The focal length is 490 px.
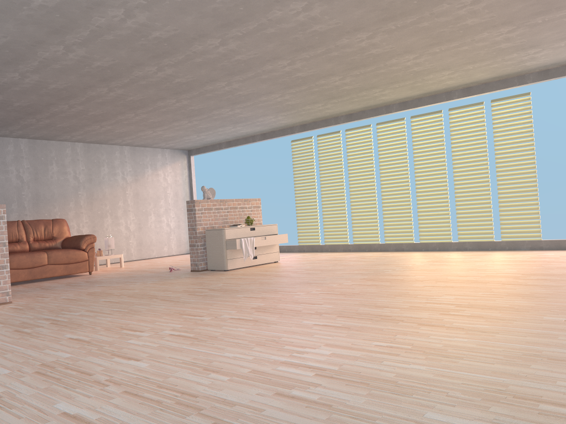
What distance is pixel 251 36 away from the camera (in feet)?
15.5

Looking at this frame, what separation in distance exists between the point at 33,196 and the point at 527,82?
841 centimetres

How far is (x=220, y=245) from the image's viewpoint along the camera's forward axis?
700cm

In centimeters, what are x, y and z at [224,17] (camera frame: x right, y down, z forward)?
(-51, -168, 423)

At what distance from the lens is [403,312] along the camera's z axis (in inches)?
133

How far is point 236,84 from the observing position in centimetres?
633

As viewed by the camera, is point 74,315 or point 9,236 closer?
point 74,315

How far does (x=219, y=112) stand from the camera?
25.9 feet

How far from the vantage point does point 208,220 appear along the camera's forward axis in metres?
7.34

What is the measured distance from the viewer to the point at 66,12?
393 centimetres

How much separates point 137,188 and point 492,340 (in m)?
9.23

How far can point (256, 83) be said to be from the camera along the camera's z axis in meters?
6.37

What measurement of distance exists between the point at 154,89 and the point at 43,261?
3182mm

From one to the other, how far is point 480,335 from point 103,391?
192cm

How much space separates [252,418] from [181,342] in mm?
1315

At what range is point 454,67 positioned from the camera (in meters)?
6.27

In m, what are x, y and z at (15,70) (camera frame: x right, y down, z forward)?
(-2.85, -1.51, 5.23)

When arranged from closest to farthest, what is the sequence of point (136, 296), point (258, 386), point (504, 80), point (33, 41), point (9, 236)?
point (258, 386), point (33, 41), point (136, 296), point (504, 80), point (9, 236)

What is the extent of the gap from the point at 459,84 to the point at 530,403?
6.25 m

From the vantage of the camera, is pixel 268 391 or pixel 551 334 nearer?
pixel 268 391

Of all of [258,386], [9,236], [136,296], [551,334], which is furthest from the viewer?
[9,236]

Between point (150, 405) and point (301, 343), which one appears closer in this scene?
point (150, 405)

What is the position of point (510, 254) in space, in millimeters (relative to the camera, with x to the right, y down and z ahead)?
(3055, 568, 6584)
